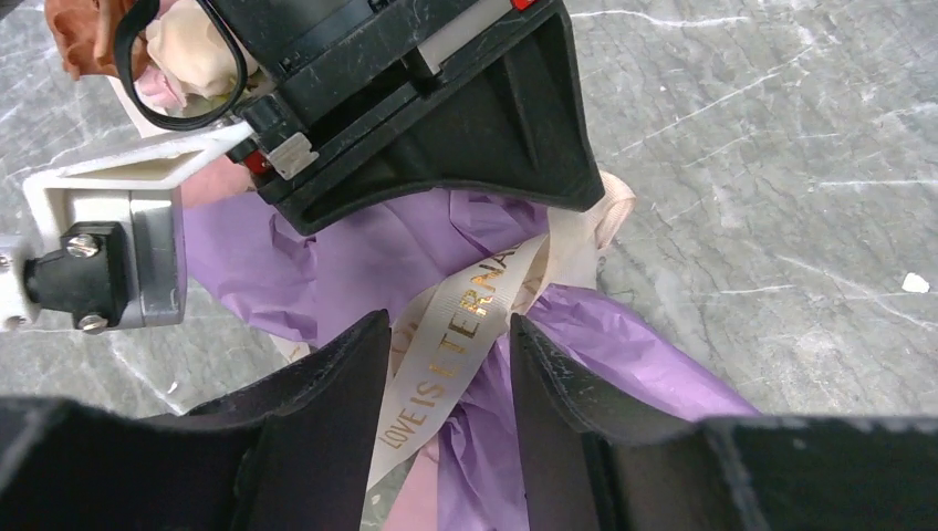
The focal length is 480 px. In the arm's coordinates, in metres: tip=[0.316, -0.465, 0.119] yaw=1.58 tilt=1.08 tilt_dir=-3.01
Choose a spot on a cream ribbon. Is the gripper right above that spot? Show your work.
Cream ribbon: pixel (450, 323)
Going straight down, the gripper lands at: (457, 326)
Error right in the picture ≈ -0.002 m
Error up in the picture ≈ 0.001 m
Picture right, in the arm's axes = (cos(yaw), sin(yaw)) = (cos(1.58), sin(1.58)) = (-0.009, 1.000)
Picture up, in the arm's axes = (-sin(yaw), cos(yaw)) = (-1.000, -0.009)
Move = error right × picture right + error up × picture up = -0.002 × (-0.009, 1.000) + 0.001 × (-1.000, -0.009) = (-0.001, -0.002) m
Goal = tip + move = (0.316, -0.465) + (-0.001, -0.002) = (0.315, -0.467) m
Distance to move = √((-0.001)² + (-0.002)²) = 0.002 m
Lined up (within 0.02 m)? 0.002 < 0.02, so yes
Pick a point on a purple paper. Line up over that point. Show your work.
Purple paper: pixel (298, 282)
Going straight down, the gripper lands at: (457, 326)
Error right in the picture ≈ -0.092 m
Error up in the picture ≈ 0.024 m
Picture right, in the arm's axes = (cos(yaw), sin(yaw)) = (cos(1.58), sin(1.58)) = (-0.009, 1.000)
Picture up, in the arm's axes = (-sin(yaw), cos(yaw)) = (-1.000, -0.009)
Move = error right × picture right + error up × picture up = -0.092 × (-0.009, 1.000) + 0.024 × (-1.000, -0.009) = (-0.023, -0.092) m
Goal = tip + move = (0.316, -0.465) + (-0.023, -0.092) = (0.293, -0.557) m
Distance to move = √((-0.023)² + (-0.092)²) = 0.095 m
Already lined up (within 0.02 m)? 0.095 ≥ 0.02, so no
